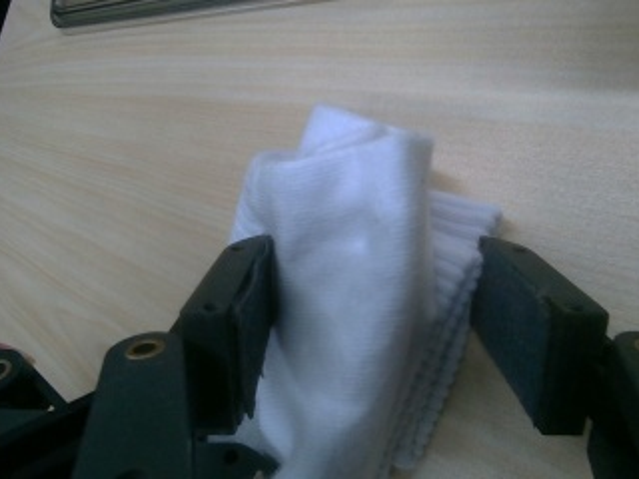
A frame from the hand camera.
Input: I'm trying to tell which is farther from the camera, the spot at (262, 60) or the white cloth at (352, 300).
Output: The spot at (262, 60).
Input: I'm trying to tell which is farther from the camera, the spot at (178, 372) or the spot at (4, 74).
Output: The spot at (4, 74).
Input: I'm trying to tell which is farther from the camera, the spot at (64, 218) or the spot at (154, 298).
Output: The spot at (64, 218).
